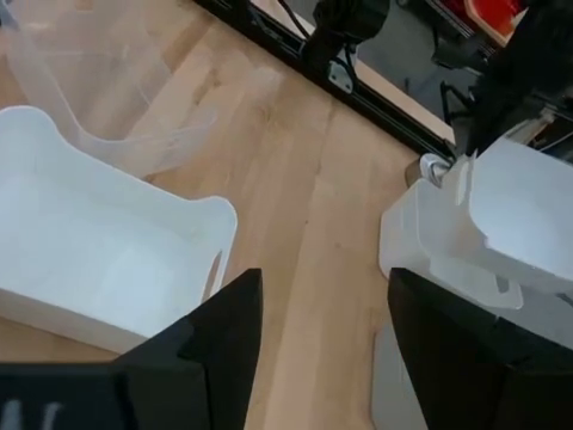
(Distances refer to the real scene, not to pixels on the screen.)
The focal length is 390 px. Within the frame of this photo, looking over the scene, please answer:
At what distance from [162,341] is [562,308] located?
3230mm

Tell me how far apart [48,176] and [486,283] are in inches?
21.15

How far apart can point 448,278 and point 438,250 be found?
0.055m

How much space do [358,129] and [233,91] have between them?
0.240 m

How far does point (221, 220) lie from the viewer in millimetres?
348

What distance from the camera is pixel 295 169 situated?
53.8 cm

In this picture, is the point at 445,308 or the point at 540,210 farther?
the point at 540,210

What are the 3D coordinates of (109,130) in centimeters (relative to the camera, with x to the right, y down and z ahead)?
(-18.8, -8.9, 41.0)

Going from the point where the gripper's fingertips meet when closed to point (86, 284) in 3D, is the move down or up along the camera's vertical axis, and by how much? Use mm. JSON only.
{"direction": "down", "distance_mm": 39}

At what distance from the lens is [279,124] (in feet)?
1.874

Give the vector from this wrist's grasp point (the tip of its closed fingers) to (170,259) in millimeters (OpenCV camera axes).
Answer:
(-122, 24, 262)

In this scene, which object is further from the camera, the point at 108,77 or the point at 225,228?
the point at 108,77

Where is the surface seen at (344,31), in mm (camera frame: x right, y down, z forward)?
(87, -274, 580)

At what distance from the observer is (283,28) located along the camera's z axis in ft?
2.232

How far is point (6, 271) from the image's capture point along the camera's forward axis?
11.60 inches

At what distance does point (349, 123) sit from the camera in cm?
67.5

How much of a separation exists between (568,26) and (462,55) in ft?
0.295

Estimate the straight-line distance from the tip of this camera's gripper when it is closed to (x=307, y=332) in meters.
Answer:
0.322

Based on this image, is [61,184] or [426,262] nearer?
[61,184]

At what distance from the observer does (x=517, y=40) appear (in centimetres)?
38.2

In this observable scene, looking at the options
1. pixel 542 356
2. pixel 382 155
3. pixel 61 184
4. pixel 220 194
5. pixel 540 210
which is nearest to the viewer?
pixel 542 356

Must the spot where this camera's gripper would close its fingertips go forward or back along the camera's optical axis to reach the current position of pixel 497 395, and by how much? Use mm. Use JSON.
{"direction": "back", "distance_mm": 49}

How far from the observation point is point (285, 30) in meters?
0.681

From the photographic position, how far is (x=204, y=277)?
34.7 cm

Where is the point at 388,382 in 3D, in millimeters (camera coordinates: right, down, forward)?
(109, 179, 412)

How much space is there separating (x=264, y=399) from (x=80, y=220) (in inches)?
9.14

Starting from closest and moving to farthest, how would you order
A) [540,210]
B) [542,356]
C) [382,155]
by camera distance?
[542,356], [540,210], [382,155]
